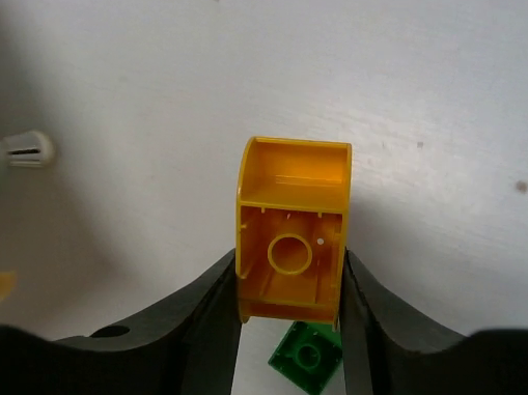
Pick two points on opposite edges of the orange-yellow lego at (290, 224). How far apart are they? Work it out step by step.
True size ≈ 5.8 cm
Endpoints: (285, 318), (296, 140)
Size in the image = sqrt((296 - 285)^2 + (318 - 140)^2) = 178 px
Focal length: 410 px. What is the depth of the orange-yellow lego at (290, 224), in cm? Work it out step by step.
Depth = focal length * true size / size in the image = 410 * 5.8 / 178 = 13.4 cm
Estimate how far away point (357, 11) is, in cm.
21.8
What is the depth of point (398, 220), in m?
0.215
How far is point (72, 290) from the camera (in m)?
0.261
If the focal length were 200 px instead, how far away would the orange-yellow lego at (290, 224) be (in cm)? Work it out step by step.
Depth = focal length * true size / size in the image = 200 * 5.8 / 178 = 6.5 cm
